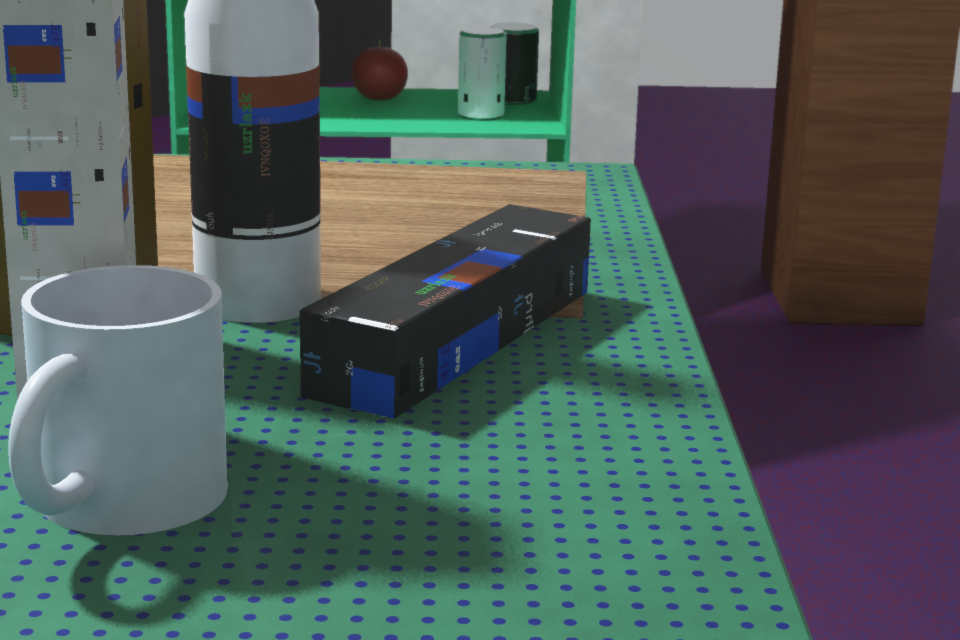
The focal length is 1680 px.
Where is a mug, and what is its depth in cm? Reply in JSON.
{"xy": [121, 400], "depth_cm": 56.1}
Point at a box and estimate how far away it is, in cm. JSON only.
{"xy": [441, 309], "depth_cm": 69.4}
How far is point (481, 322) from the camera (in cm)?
73.0
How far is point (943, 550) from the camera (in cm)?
242.7
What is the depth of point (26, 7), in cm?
59.1
